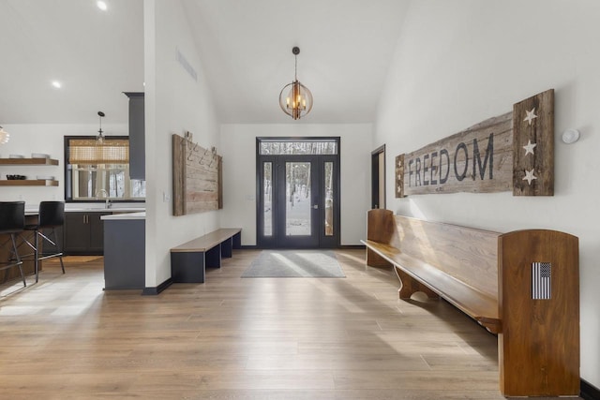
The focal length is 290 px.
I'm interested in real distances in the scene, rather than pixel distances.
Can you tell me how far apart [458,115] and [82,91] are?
656 cm

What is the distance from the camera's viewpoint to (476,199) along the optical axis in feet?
8.49

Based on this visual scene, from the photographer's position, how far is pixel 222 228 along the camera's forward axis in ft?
21.2

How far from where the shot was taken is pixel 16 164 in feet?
19.9

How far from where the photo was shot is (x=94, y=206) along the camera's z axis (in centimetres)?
640

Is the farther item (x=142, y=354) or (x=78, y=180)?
(x=78, y=180)

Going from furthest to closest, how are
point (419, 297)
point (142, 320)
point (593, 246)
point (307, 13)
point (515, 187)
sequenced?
1. point (307, 13)
2. point (419, 297)
3. point (142, 320)
4. point (515, 187)
5. point (593, 246)

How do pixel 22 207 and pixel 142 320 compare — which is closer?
pixel 142 320

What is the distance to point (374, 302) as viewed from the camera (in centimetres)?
321

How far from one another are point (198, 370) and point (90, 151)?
632 centimetres

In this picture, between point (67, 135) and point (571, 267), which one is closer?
point (571, 267)

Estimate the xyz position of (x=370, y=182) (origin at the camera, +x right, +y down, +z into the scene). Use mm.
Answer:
(1554, -391, 6395)

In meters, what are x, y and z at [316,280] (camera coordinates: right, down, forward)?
(0.23, 1.12, 4.05)

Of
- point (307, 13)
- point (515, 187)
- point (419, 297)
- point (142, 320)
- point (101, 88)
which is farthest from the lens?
point (101, 88)

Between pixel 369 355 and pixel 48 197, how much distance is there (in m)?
7.44

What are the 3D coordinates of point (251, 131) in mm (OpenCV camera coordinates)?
(-1076, -1525, 6492)

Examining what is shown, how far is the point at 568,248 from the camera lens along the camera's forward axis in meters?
1.63

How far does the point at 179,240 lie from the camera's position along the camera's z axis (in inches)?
165

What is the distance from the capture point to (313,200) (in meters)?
6.57

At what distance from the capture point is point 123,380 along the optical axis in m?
1.86

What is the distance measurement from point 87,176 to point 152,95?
4.28 metres

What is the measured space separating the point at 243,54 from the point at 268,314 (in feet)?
13.8

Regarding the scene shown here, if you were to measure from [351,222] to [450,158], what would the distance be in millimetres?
3638
